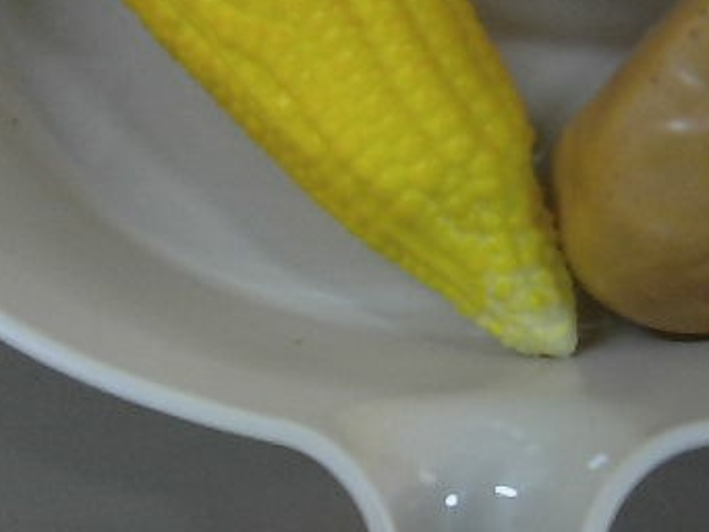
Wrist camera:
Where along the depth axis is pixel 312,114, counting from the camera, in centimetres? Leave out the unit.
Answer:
16
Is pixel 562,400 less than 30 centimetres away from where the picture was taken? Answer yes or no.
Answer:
yes
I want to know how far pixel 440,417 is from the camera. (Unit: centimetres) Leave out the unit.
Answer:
15
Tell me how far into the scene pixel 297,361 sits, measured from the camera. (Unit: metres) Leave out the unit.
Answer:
0.16
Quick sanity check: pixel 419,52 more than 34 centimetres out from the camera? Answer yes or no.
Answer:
no
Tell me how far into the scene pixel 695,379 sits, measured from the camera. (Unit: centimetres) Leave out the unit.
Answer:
15
